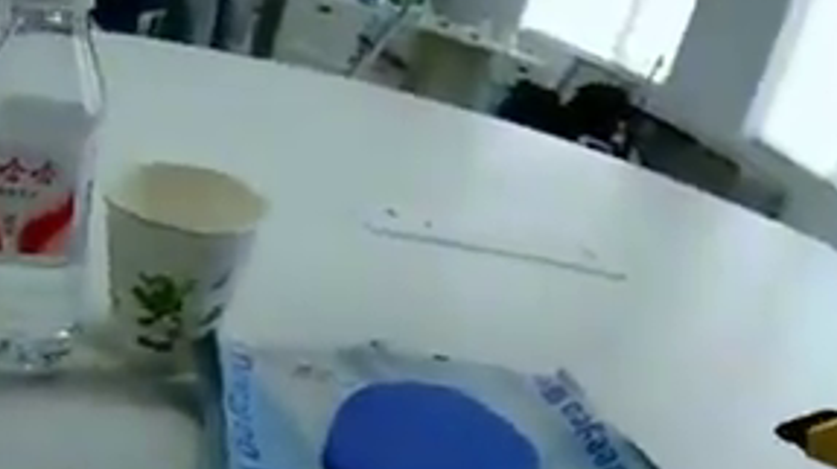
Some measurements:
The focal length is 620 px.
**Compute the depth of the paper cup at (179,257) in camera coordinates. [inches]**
About 9.8 inches.

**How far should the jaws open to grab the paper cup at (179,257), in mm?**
My estimate is 59 millimeters.

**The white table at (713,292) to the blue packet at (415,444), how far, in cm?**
Straight line: 57.2 centimeters.

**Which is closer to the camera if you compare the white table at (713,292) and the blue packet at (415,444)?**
Should be the blue packet.

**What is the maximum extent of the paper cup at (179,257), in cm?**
Roughly 9.4 centimeters at its longest.

